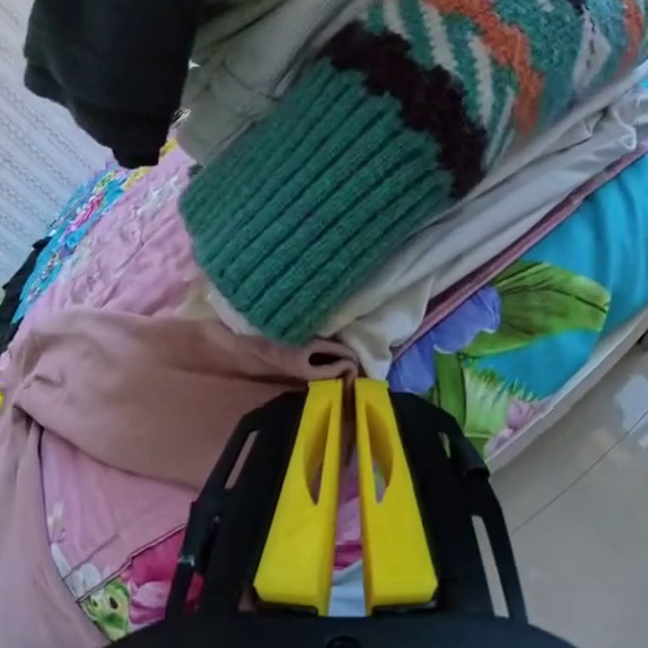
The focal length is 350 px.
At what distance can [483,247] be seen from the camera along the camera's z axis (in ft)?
0.47

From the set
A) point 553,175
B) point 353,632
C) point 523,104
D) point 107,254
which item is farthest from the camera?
point 107,254

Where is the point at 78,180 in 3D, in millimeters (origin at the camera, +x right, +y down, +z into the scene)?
(-1271, -790, 1509)

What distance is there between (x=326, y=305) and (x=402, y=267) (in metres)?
0.04

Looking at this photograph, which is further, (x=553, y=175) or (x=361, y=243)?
(x=553, y=175)

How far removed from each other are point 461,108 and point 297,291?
76 mm

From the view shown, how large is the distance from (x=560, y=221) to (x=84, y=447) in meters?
0.38

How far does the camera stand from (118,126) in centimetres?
10.5

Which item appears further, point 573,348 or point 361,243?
point 573,348

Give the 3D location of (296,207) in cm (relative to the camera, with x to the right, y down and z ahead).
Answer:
(-0.9, -3.7, 10.8)

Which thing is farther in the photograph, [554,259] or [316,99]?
[554,259]

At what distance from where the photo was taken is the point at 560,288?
151mm

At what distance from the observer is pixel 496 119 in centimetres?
9.4

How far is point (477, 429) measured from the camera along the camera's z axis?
15.4 cm

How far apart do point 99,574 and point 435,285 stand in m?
0.31

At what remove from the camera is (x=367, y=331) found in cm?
13.7

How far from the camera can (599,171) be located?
0.469 ft

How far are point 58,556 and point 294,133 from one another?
0.36 metres

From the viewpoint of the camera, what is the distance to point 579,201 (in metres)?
0.15

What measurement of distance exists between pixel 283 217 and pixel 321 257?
0.02m

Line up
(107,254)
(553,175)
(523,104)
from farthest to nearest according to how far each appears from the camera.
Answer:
(107,254) > (553,175) > (523,104)

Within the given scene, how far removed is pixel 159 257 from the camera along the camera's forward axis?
0.43 m

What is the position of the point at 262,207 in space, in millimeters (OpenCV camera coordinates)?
(-20, -39, 112)
